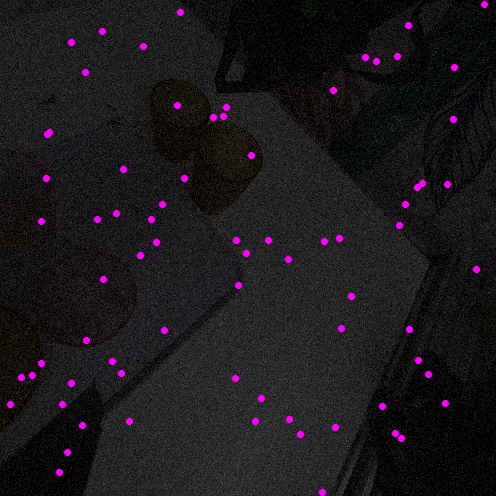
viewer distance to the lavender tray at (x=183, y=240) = 35.8 centimeters
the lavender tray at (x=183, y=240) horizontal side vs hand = left
